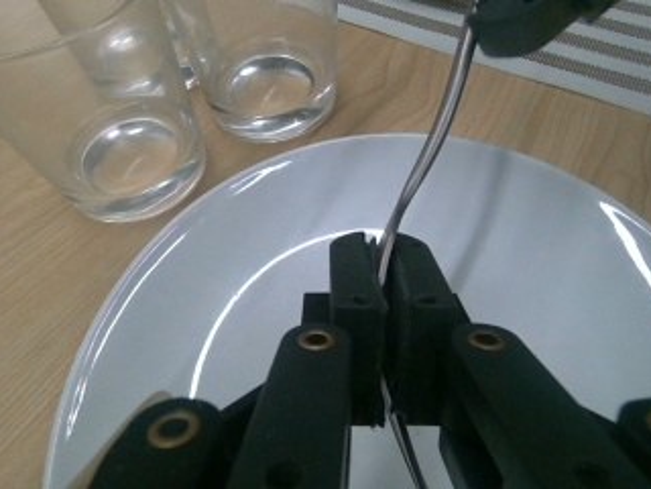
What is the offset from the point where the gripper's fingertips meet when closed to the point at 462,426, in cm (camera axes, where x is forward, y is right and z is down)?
(-4.3, 1.1, 2.2)

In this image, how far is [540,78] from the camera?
0.223 metres

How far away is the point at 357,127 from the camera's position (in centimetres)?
21.2

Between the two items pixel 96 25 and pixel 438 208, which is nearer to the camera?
pixel 96 25

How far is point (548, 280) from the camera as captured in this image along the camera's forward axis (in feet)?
0.506

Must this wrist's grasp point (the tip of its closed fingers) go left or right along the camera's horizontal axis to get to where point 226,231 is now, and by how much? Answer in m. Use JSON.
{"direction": "left", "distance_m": 0.047}

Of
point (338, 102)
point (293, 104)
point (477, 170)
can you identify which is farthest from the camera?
point (338, 102)

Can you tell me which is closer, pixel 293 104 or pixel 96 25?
pixel 96 25

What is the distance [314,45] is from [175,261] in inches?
3.96

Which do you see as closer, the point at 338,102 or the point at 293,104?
the point at 293,104

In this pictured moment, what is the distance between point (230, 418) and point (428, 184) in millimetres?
128

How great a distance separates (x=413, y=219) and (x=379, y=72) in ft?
0.336

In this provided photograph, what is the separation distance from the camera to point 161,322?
14.6 centimetres

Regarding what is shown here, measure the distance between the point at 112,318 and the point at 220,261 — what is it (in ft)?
0.129

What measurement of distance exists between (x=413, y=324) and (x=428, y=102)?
16.7 centimetres

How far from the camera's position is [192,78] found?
22.8cm

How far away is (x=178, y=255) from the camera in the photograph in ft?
0.507

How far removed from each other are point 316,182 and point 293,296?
45 millimetres

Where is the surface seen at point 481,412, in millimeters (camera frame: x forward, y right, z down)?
(61, 22, 23)

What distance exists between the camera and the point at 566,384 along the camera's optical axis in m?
0.140

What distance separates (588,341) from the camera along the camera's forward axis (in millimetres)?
145

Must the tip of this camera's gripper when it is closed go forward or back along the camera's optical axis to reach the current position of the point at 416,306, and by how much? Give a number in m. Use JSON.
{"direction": "back", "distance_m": 0.036}

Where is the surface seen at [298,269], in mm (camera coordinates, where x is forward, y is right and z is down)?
(162, -10, 9)

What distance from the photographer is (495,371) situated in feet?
0.211

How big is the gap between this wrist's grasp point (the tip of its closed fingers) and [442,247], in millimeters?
61

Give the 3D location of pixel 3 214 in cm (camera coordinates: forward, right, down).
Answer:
(19.5, -14.3, -1.3)

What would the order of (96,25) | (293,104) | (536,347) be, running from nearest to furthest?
(96,25) → (536,347) → (293,104)
